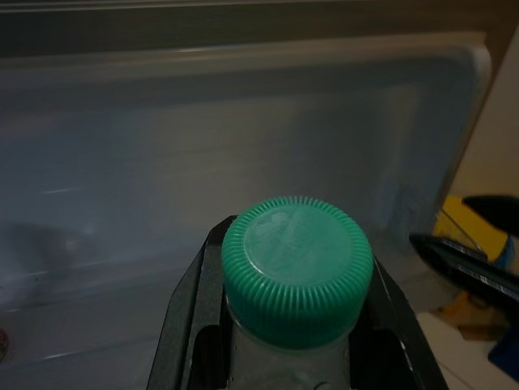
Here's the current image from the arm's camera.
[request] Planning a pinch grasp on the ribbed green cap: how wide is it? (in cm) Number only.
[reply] 2.9
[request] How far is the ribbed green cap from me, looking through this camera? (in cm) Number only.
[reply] 6.5
